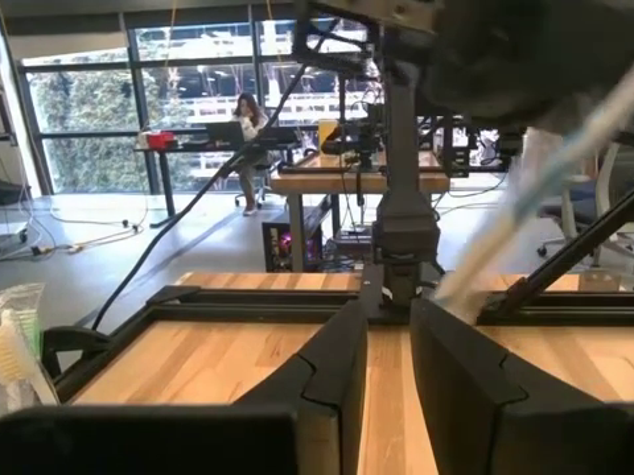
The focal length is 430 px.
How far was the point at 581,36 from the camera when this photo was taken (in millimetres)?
117

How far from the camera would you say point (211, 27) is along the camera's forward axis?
14.402 ft

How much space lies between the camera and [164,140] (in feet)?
13.183

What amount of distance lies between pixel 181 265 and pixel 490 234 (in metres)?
3.235

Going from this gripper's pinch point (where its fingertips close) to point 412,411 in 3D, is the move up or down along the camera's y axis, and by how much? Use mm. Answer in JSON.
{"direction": "down", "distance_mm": 153}

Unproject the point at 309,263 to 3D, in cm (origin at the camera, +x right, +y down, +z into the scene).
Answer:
(-3.0, 12.5, 208.5)

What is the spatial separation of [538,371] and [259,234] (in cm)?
376.1

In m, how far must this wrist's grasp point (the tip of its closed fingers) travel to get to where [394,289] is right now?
0.480

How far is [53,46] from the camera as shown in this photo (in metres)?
4.714

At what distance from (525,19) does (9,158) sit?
17.773ft

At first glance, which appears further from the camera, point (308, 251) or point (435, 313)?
point (308, 251)

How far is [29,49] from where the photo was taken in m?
4.764

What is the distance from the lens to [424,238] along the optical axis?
54.6 centimetres

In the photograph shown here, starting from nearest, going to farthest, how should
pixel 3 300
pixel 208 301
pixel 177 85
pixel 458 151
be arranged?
pixel 3 300 < pixel 208 301 < pixel 458 151 < pixel 177 85

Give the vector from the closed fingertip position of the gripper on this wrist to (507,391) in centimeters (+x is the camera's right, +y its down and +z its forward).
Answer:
(0.8, 0.2, -4.9)

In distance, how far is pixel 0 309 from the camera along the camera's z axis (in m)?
0.242

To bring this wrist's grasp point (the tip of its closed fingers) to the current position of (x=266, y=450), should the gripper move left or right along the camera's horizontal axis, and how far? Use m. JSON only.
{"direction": "left", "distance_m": 0.024}

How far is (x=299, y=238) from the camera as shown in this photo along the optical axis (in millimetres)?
1881

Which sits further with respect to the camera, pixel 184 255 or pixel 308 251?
pixel 184 255

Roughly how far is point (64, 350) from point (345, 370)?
1.883 feet

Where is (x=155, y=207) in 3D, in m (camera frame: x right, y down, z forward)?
(-1.720, -0.318, 4.732)

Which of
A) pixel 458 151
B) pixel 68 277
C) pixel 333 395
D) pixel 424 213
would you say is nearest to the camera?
pixel 333 395

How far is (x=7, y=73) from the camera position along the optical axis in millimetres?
4759

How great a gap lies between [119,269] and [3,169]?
7.173 feet

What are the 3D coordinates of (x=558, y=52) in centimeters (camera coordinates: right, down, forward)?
(7.4, -5.7, 12.5)

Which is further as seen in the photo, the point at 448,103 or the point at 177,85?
the point at 177,85

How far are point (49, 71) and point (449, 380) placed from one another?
5813mm
